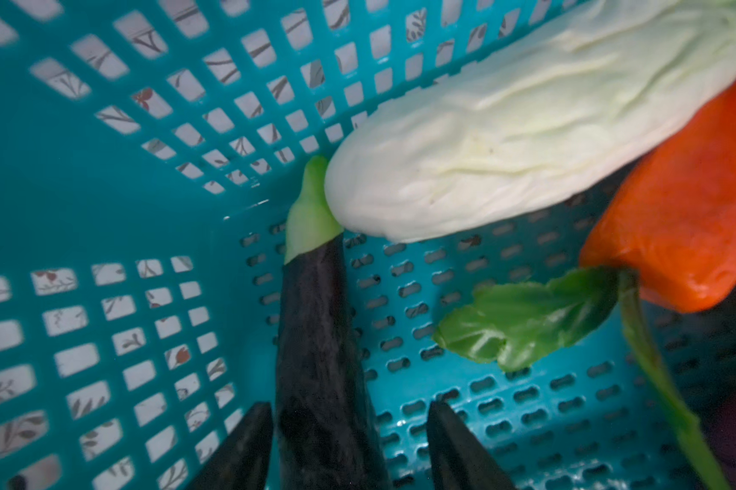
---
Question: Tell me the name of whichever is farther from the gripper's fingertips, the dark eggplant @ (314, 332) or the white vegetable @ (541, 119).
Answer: the white vegetable

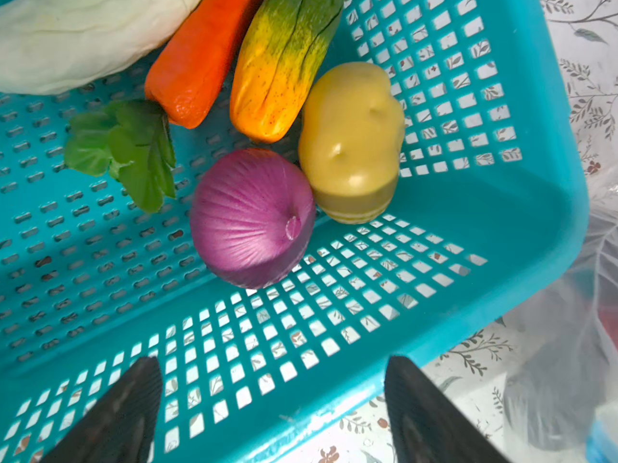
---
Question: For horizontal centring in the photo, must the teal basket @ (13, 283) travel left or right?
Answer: right

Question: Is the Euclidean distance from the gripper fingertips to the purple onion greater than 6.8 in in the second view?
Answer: no

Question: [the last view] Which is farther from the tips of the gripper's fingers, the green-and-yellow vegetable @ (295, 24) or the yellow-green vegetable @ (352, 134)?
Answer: the green-and-yellow vegetable

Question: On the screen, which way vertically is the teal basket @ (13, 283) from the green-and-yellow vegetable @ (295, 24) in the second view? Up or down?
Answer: down

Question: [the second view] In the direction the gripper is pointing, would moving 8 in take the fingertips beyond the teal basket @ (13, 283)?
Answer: yes

